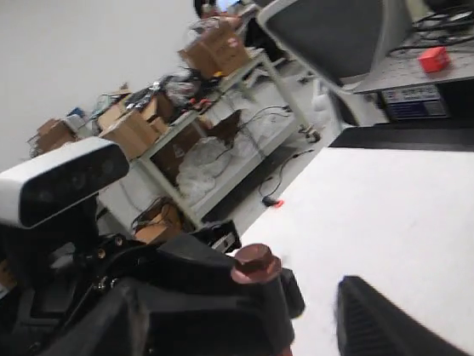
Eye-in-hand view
Q1. Tell me how wide the box seen at (219,50) is. Give it in m.
A1. 0.3

Q2. Give me the depth of the box seen at (219,50). Give it in m.
A2. 2.2

